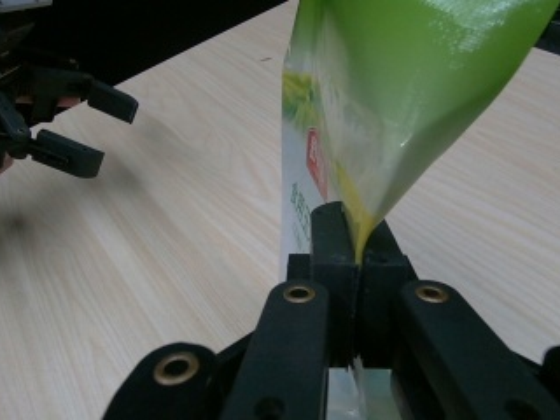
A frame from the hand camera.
Question: Determine the distance from the bag at (394, 97) to pixel (328, 216). I need it in cm.
Answer: 3.7 cm

Question: How much distance separates the camera from pixel (405, 373) in cm?
Answer: 7.1 cm

Question: Estimate, in the real 3D scene, the distance from pixel (361, 335) to pixel (77, 403). I need it in cm.
Answer: 24.8 cm

